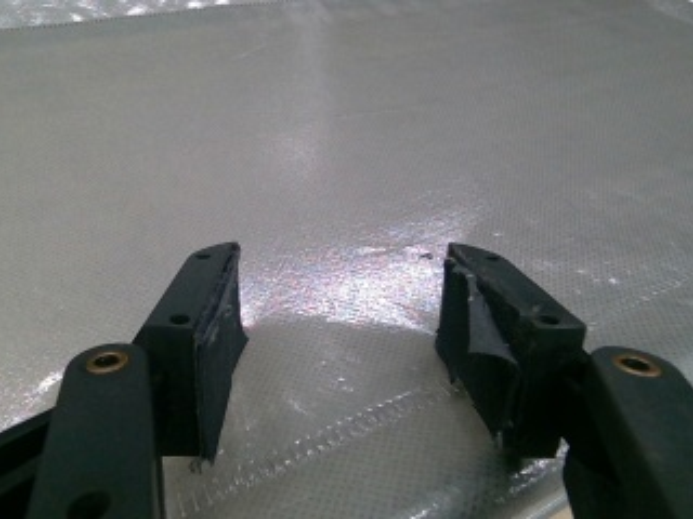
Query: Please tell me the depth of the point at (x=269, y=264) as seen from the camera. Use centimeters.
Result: Roughly 17.1 centimeters.
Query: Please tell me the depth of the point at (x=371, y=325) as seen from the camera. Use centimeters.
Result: Roughly 15.1 centimeters.
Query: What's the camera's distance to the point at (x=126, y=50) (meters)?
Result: Roughly 0.294 meters.
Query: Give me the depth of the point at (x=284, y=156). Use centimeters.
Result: Roughly 22.0 centimeters.
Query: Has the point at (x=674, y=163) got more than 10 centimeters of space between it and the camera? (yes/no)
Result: Yes.
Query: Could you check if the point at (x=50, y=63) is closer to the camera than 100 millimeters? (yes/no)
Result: No.
